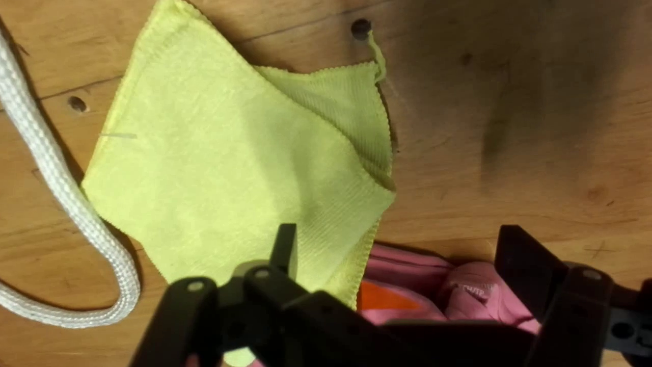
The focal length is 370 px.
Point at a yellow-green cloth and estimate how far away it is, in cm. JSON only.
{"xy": [219, 158], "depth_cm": 18.5}
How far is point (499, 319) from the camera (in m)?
0.237
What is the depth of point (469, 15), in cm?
15.8
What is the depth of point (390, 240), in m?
0.236
